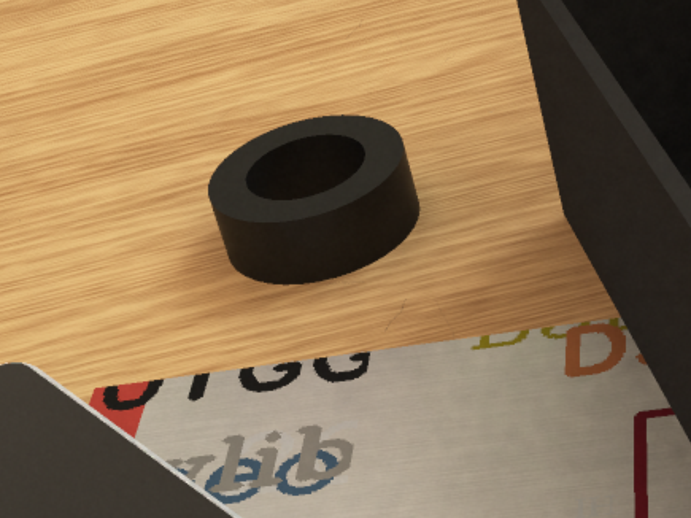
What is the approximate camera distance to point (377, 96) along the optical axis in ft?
1.929

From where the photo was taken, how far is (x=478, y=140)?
0.551 metres

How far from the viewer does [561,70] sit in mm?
440

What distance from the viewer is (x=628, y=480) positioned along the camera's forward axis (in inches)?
16.32

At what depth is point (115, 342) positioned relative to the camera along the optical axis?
0.510 meters

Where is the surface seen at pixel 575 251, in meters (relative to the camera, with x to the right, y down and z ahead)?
(0.057, -0.002, 0.493)

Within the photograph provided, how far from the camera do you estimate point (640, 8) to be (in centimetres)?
47.8

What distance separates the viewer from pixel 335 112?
0.586 meters

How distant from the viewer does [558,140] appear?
477 millimetres

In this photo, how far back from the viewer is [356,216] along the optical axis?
1.652ft
